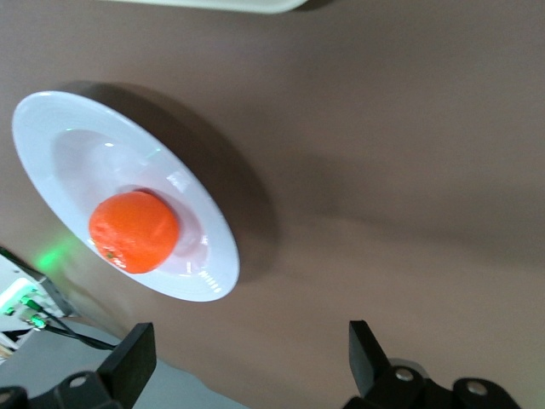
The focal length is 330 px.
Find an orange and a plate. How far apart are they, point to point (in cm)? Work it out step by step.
Orange: pixel (133, 227), depth ≈ 25.8 cm
Plate: pixel (83, 153), depth ≈ 27.7 cm
Difference across the image ≈ 7.9 cm
Depth difference = 27.7 - 25.8 = 1.9 cm
Straight-line distance = sqrt(difference across the image^2 + depth difference^2) = sqrt(7.9^2 + 1.9^2) = 8.1 cm
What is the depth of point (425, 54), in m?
0.142
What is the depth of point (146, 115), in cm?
24.0
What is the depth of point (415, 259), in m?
0.219
